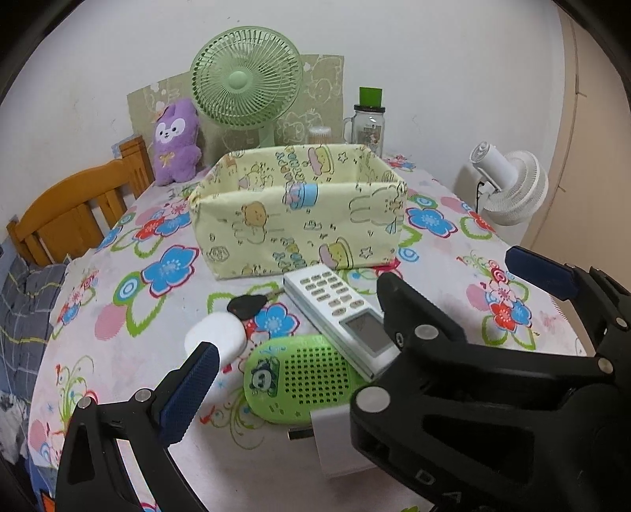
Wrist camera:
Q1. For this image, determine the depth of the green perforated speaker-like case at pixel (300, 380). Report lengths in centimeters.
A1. about 16.6 cm

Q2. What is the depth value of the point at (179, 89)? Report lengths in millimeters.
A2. about 414 mm

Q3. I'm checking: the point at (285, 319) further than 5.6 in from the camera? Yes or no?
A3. yes

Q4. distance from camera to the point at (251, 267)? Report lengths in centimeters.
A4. about 24.5 cm

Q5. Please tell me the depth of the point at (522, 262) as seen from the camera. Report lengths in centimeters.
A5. about 11.3 cm

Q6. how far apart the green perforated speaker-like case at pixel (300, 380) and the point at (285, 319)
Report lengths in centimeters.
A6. about 6.5 cm

